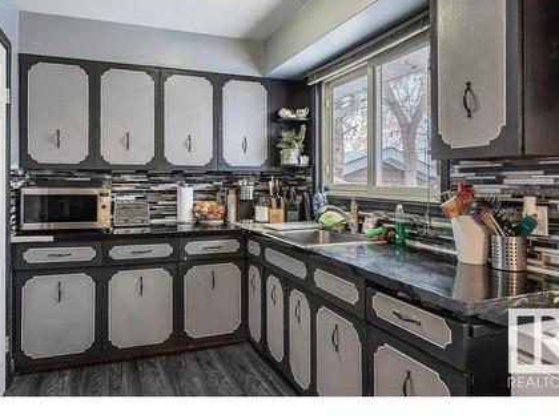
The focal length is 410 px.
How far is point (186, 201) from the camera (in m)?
3.369
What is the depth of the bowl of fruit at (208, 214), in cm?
337.9
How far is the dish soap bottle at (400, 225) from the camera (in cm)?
229.5
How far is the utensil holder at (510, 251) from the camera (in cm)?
160.4
